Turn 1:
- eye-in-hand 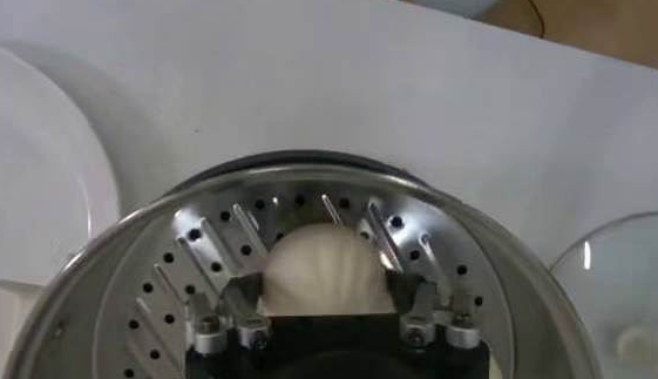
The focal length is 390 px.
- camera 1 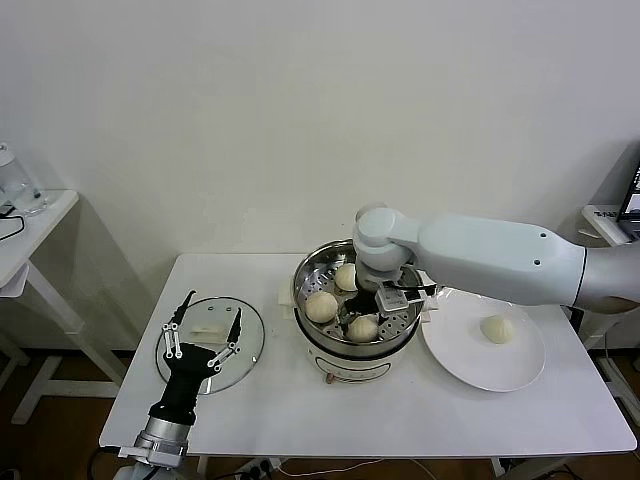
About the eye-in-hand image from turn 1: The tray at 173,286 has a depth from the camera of 10 inches.
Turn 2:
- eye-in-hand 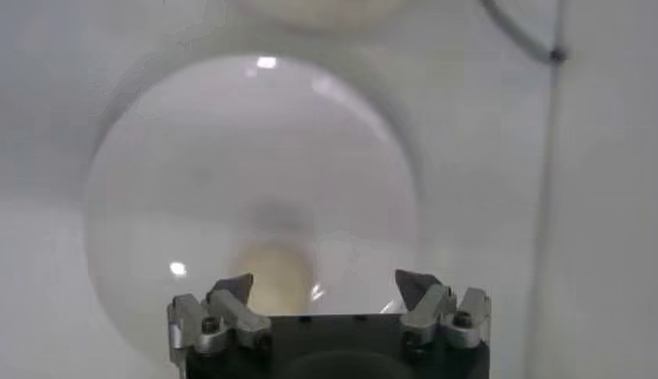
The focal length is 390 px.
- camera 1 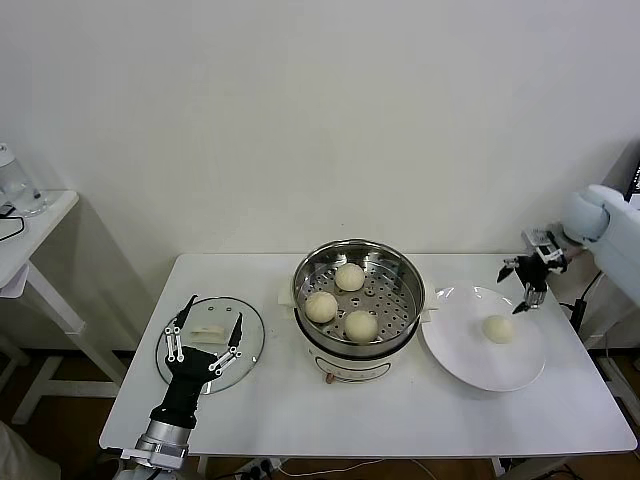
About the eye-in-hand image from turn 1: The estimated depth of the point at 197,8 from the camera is 14 inches.
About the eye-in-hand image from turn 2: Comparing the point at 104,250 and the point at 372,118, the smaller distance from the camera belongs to the point at 104,250.
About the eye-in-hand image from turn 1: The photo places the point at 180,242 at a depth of 10 inches.
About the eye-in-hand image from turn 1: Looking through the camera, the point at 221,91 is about 14 inches away.
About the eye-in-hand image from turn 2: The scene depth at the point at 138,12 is 14 inches.
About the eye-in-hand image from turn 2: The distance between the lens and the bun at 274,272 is 15 inches.
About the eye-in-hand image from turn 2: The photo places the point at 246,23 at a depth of 15 inches.
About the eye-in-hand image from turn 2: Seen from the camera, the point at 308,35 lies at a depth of 16 inches.
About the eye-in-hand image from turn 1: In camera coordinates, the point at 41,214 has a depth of 14 inches.
